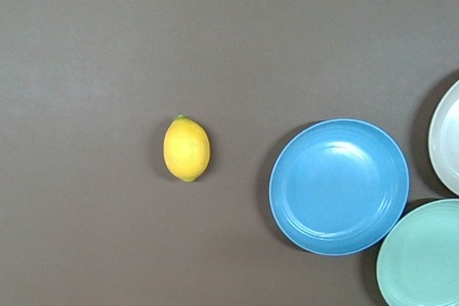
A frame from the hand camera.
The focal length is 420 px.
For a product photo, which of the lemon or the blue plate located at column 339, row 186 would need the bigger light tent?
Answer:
the blue plate
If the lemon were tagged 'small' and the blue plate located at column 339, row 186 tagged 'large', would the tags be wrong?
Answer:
no
